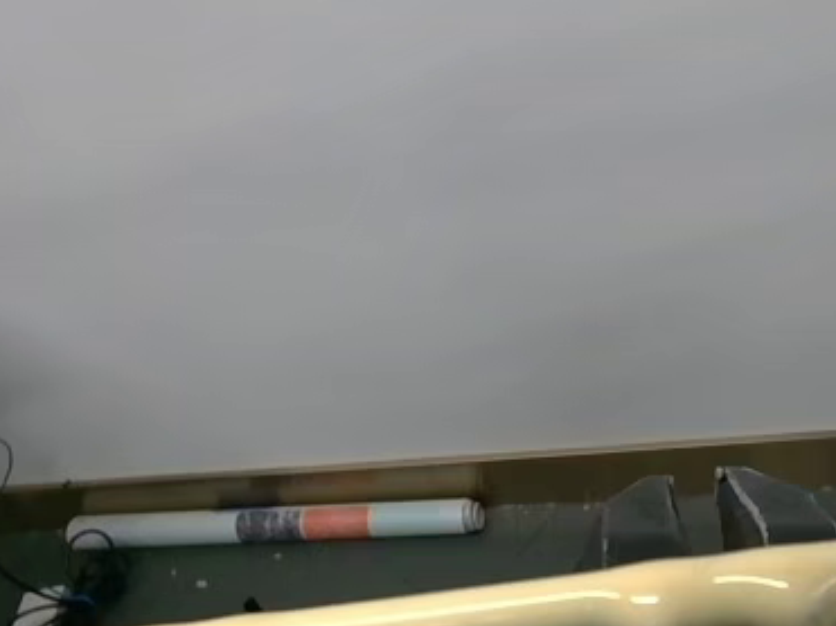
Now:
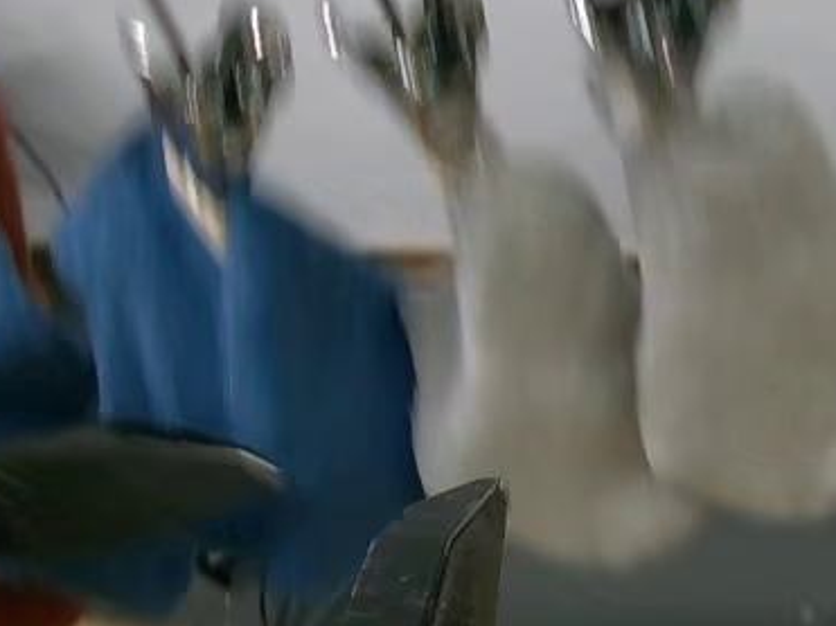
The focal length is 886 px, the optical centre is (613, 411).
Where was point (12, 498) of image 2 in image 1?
out of view
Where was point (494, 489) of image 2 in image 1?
on the gripper
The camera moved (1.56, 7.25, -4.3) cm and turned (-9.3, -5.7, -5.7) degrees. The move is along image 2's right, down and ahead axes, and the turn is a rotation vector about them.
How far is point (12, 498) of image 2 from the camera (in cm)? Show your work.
In image 1: out of view, so can't triangulate
Estimated depth: about 15.1 cm
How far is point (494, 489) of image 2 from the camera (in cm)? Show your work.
In image 1: it moves with the camera, so can't triangulate
Estimated depth: about 9.7 cm
